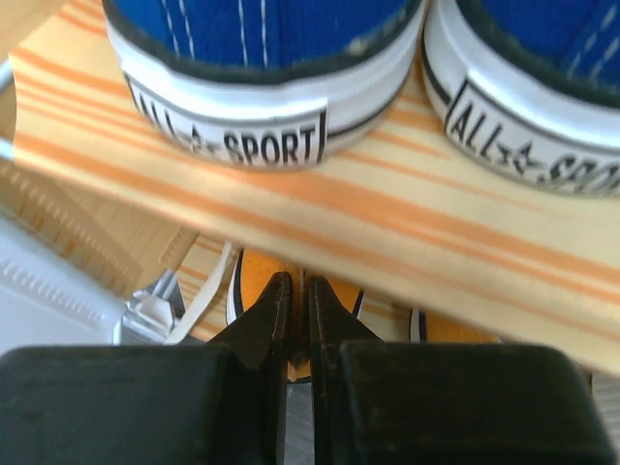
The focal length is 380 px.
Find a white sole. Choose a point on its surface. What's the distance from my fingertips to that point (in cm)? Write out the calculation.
Where the fingertips would meet: pixel (299, 282), depth ≈ 14.9 cm
White sole: pixel (558, 139), depth ≈ 6.2 cm
Ahead = object depth - fingertip depth = 6.2 - 14.9 = -8.7 cm
Right of the fingertips ≈ 4.4 cm
Down from the fingertips ≈ -3.4 cm
Total distance = sqrt(ahead^2 + right^2 + down^2) = sqrt((-8.7)^2 + 4.4^2 + (-3.4)^2) = 10.3 cm
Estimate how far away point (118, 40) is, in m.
0.063
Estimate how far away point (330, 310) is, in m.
0.103
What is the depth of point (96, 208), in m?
0.149
